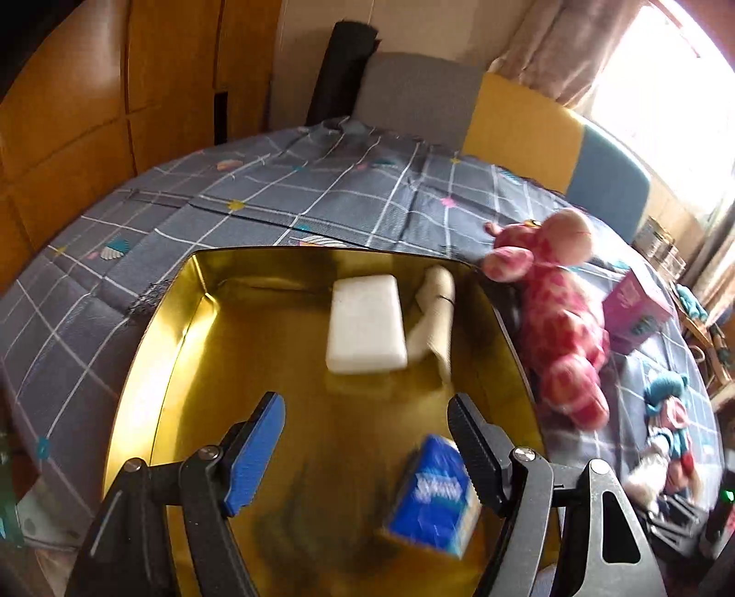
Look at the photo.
Q1. Using screen coordinates where y increases downward, is the dy needed to move a cursor from the white foam block at column 366, row 340 to the blue tissue pack positive or negative?
A1. positive

Q2. If you swept your eyes down from the top edge of the picture, which of the blue tissue pack or the white foam block at column 366, row 340 would you come to first?
A2. the white foam block

Q3. If the blue tissue pack and the white foam block at column 366, row 340 were slid sideways until both sat on one line of sight from the camera, which would be hidden behind the other, the blue tissue pack or the white foam block at column 366, row 340?
A3. the white foam block

